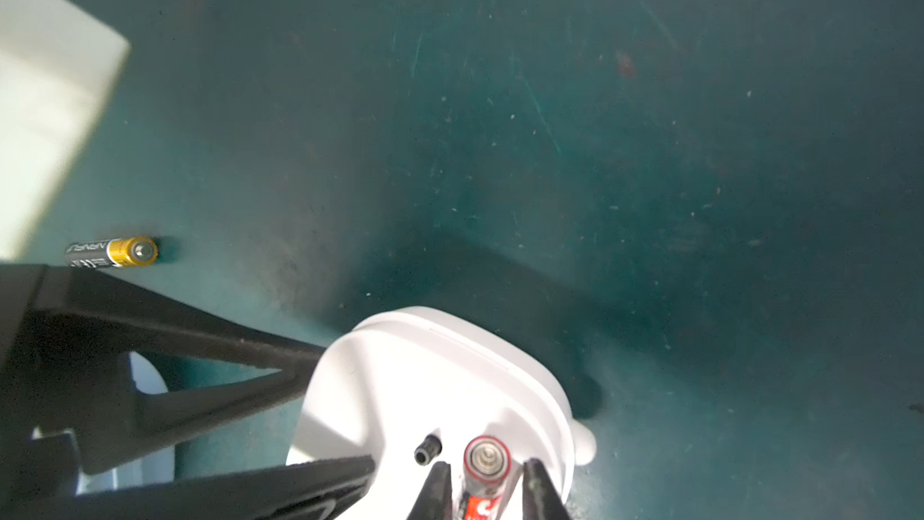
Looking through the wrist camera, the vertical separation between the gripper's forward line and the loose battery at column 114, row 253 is 6 millimetres up.
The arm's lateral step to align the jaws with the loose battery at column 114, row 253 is 194 millimetres to the left.
